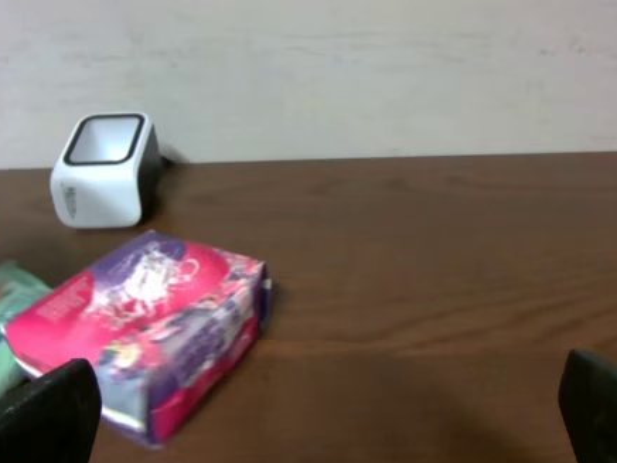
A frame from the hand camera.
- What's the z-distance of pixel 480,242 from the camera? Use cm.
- 42.3 cm.
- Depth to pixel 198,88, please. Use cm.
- The depth is 55.0 cm.
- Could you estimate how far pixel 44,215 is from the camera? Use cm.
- Roughly 50.5 cm.
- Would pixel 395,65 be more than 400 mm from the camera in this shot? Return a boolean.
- true
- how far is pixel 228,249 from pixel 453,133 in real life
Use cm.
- About 32.0 cm apart.
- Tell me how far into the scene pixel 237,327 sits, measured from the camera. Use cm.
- Roughly 29.4 cm.
